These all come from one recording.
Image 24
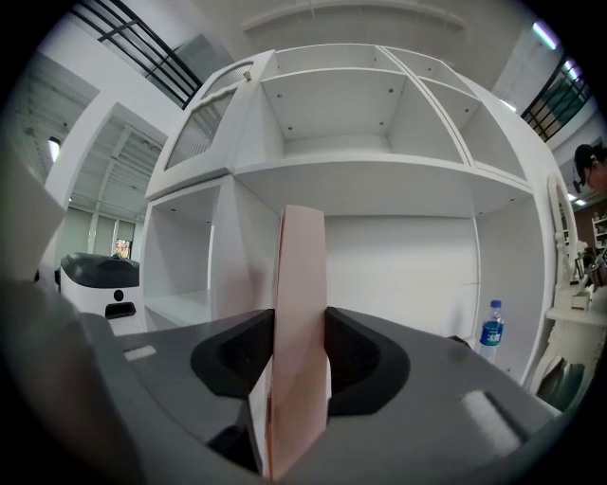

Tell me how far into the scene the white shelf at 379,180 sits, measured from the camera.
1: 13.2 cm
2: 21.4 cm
2
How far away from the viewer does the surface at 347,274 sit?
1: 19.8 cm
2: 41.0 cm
2
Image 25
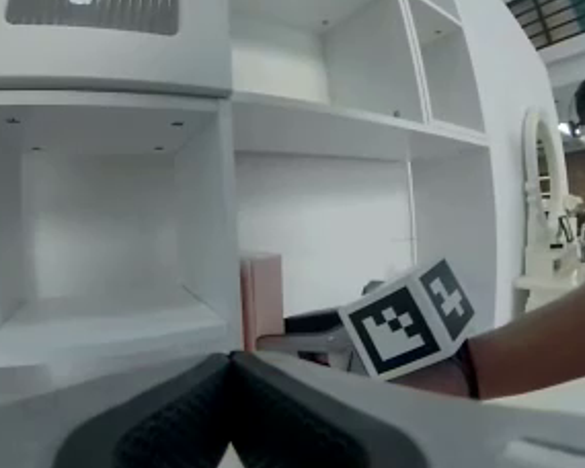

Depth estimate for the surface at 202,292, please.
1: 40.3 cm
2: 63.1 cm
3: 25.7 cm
1
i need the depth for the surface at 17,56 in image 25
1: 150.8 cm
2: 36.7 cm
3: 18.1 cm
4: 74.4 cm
3
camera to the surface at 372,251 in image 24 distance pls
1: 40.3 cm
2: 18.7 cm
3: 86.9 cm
1
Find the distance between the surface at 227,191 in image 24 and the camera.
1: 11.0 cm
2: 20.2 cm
2
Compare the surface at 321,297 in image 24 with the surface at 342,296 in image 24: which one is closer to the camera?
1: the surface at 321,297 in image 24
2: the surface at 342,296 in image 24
1
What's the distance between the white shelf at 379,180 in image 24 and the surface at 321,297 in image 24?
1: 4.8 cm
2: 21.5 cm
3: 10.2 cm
2
